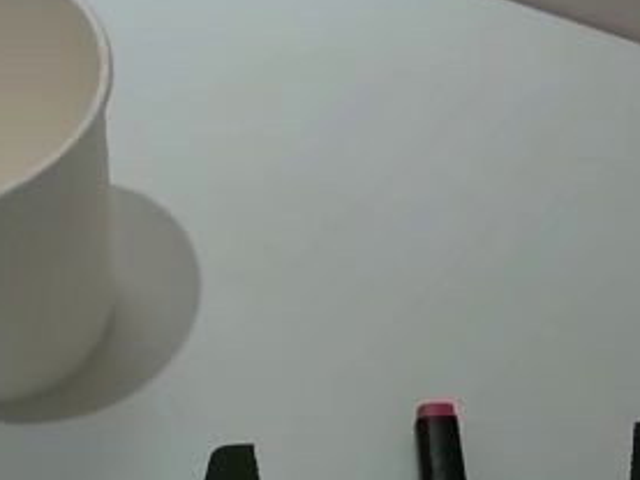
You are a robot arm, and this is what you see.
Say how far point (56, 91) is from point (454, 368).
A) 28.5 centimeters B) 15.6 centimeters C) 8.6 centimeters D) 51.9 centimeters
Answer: B
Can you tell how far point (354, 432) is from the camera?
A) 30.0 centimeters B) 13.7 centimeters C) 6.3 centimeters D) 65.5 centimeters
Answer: A
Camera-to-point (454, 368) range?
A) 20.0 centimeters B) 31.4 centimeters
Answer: B
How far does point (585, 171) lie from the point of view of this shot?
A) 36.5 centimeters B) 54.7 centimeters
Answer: A
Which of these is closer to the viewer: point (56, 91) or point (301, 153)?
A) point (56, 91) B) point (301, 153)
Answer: A
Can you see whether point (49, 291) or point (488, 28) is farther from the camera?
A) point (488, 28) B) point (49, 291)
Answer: A
